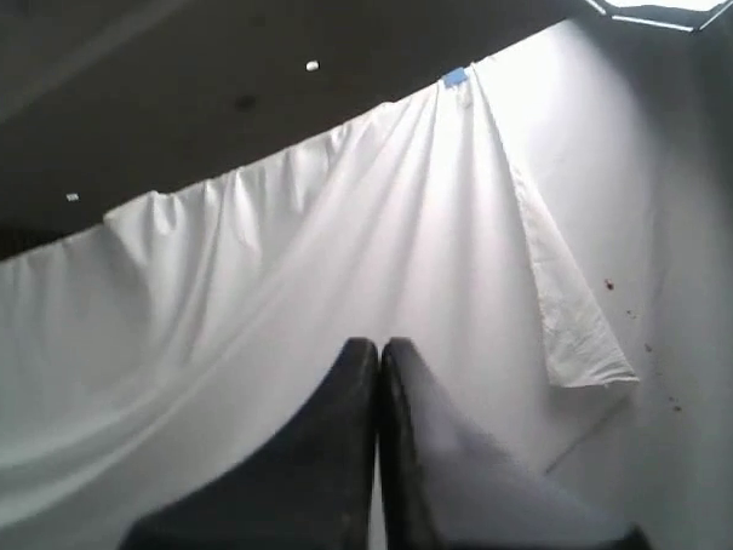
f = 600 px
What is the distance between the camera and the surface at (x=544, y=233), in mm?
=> Approximately 1184 millimetres
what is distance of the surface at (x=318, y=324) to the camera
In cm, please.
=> Approximately 126.0 centimetres
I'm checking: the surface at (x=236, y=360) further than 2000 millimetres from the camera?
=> Nope
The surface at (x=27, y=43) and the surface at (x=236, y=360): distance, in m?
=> Approximately 1.971 metres
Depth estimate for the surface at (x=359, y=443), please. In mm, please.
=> Approximately 78 millimetres
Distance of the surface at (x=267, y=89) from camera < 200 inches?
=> Yep
